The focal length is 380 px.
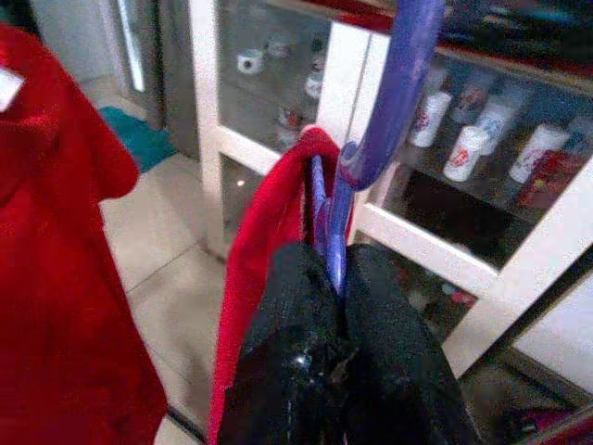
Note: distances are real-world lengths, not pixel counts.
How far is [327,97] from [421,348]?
62.1cm

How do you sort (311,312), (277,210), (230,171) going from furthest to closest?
(230,171) → (277,210) → (311,312)

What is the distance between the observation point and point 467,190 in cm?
61.5

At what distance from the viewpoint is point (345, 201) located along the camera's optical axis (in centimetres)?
8.0

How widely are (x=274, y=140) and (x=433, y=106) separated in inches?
15.01

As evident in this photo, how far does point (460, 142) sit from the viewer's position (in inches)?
23.67

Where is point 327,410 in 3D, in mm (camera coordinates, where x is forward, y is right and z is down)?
(58, 5, 30)

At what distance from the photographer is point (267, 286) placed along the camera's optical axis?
0.239 feet

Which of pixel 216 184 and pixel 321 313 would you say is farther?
pixel 216 184

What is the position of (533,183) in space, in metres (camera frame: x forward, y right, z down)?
(0.569, 0.359, -0.052)

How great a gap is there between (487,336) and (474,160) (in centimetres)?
31.9

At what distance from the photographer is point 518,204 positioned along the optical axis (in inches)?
22.72

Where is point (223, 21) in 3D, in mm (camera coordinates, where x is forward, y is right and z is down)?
(714, -139, -373)

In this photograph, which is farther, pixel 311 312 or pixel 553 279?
pixel 553 279

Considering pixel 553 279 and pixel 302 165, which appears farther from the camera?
pixel 553 279

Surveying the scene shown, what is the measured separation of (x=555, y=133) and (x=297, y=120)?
0.482 m

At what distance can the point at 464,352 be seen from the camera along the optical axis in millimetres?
731

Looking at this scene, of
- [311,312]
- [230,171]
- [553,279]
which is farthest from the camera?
[230,171]

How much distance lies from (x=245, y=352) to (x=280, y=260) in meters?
0.021

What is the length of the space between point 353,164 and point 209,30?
2.461ft

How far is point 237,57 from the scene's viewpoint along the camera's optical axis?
2.541 feet

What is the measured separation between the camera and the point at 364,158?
0.062 m

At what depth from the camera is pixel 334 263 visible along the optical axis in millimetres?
82
